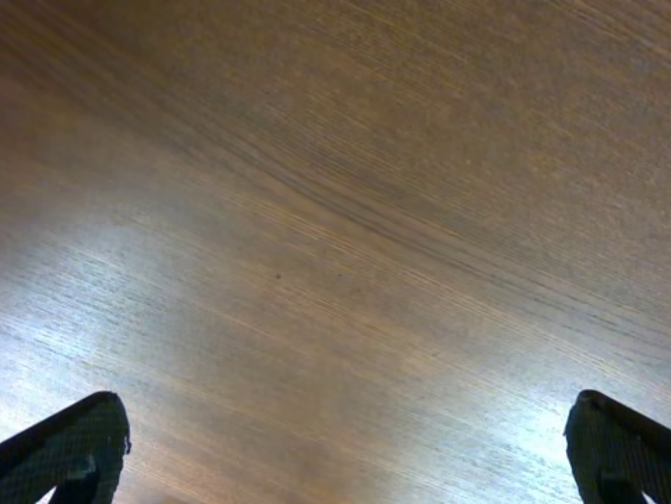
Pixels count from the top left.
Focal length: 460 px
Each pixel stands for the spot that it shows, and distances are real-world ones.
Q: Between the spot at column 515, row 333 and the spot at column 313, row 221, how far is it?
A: 16.1cm
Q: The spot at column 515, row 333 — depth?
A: 31.5cm
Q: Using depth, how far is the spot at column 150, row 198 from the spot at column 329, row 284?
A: 13.7cm
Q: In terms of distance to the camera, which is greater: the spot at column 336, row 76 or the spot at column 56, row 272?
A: the spot at column 56, row 272
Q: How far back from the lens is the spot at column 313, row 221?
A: 30.7cm
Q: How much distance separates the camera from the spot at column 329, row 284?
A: 32.0cm
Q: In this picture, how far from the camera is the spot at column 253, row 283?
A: 32.7cm
